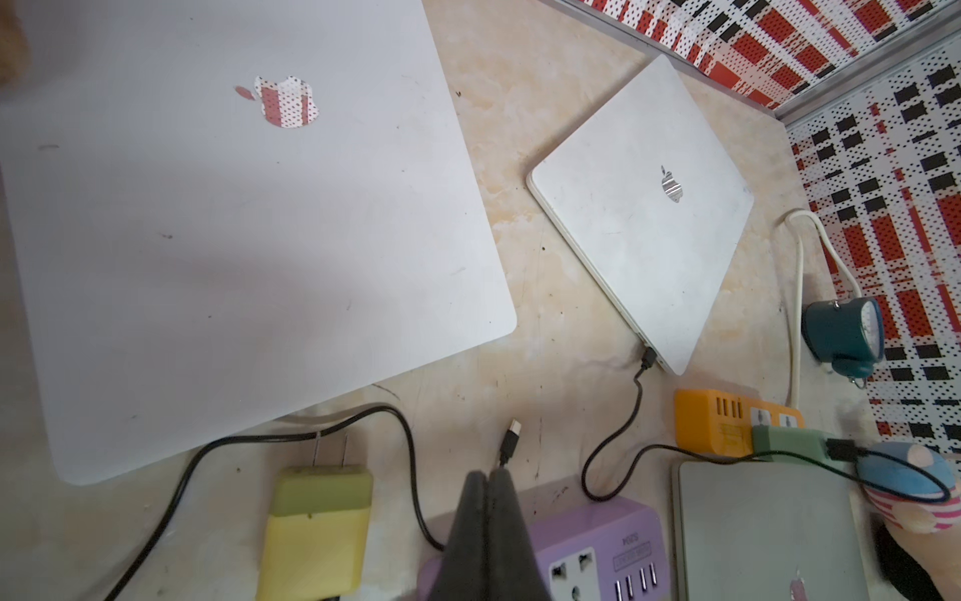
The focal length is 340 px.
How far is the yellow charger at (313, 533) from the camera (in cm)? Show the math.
Actual size ≈ 4.2 cm
Opposite edges: (266, 527), (366, 541)
Apparent size = √((366 − 266)² + (541 − 527)²) = 101 px
Depth = focal length × actual size ÷ apparent size = 340 × 4.2 ÷ 101 = 14.1 cm
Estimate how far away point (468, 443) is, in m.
0.21
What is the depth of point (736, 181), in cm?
42.3
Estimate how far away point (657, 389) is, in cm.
29.7
